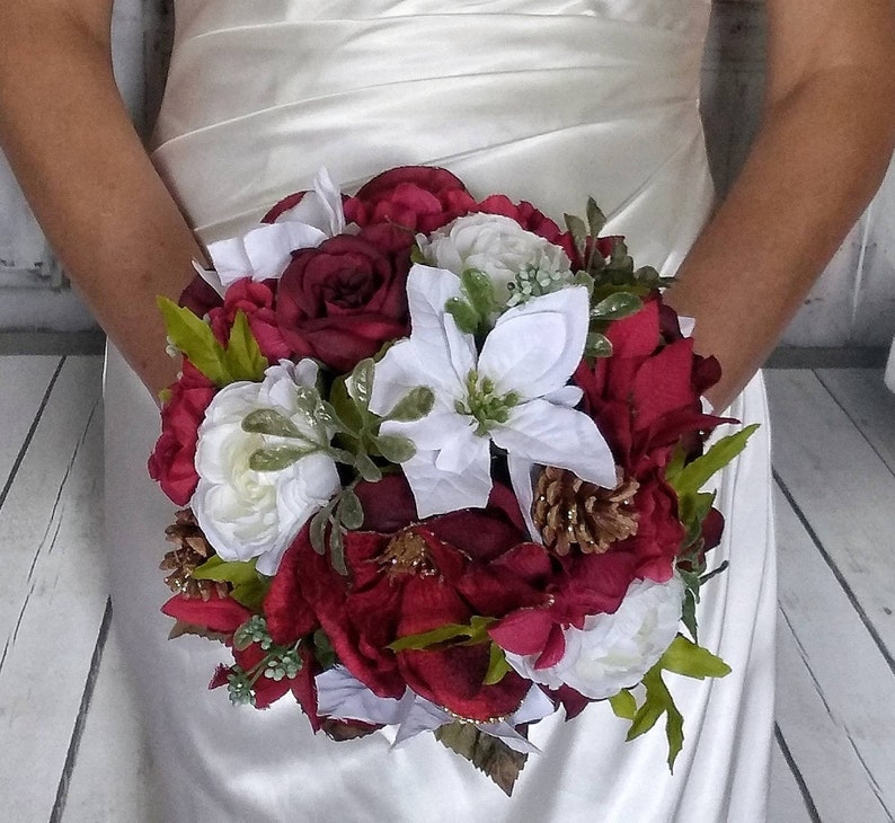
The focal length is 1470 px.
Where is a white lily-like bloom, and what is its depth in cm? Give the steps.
Position in the image: (489, 394)
Edge pixels: (377, 369), (595, 425)
Span in the image = sqrt((595 - 377)^2 + (425 - 369)^2) = 225 px
Physical span: about 10.1 cm
Depth = focal length * physical span / span in the image = 1470 * 10.1 / 225 = 66.0 cm
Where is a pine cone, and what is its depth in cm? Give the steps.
Position in the image: (583, 512)
Edge pixels: (532, 506), (637, 516)
Span in the image = sqrt((637 - 532)^2 + (516 - 506)^2) = 105 px
Physical span: about 4.7 cm
Depth = focal length * physical span / span in the image = 1470 * 4.7 / 105 = 65.8 cm
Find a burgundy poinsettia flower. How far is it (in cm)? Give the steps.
Position in the image: (421, 595)
Edge pixels: (281, 568), (542, 604)
Span in the image = sqrt((542 - 281)^2 + (604 - 568)^2) = 263 px
Physical span: about 12.2 cm
Depth = focal length * physical span / span in the image = 1470 * 12.2 / 263 = 68.2 cm
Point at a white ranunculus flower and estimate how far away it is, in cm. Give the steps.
Position in the image: (254, 493)
Edge pixels: (247, 558), (272, 366)
Span in the image = sqrt((272 - 247)^2 + (558 - 366)^2) = 194 px
Physical span: about 8.9 cm
Depth = focal length * physical span / span in the image = 1470 * 8.9 / 194 = 67.4 cm
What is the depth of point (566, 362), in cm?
66.0
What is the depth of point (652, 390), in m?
0.69
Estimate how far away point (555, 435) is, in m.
0.65
